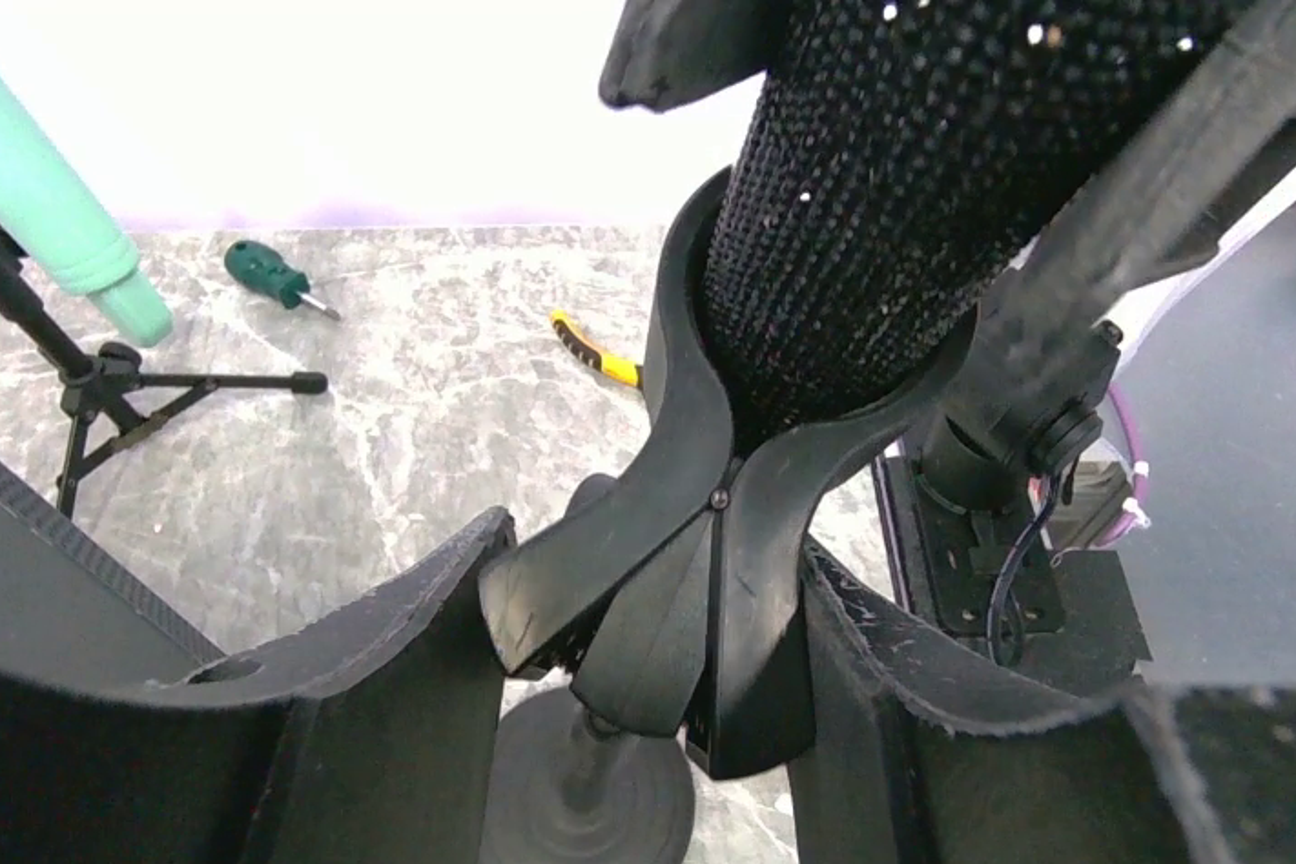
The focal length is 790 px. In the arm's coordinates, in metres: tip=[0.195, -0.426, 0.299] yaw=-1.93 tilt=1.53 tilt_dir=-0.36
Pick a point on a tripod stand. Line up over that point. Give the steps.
Tripod stand: at (101, 378)
Where the gripper would land: (649, 534)
Error right in the image: about -0.329 m
Error up in the image: about 0.218 m
Image right, in the arm's axes = (cos(yaw), sin(yaw)) = (cos(-1.93), sin(-1.93)) = (-0.352, -0.936)
Image up, in the arm's axes = (-sin(yaw), cos(yaw)) = (0.936, -0.352)
Move = error right * image right + error up * image up = -0.329 * (-0.352, -0.936) + 0.218 * (0.936, -0.352) = (0.320, 0.231) m
Goal = tip + move = (0.195, -0.426) + (0.320, 0.231) = (0.515, -0.195) m
Length of the move = sqrt(0.320^2 + 0.231^2) = 0.395 m
Lined up to begin with (within 0.02 m)? 0.395 >= 0.02, so no
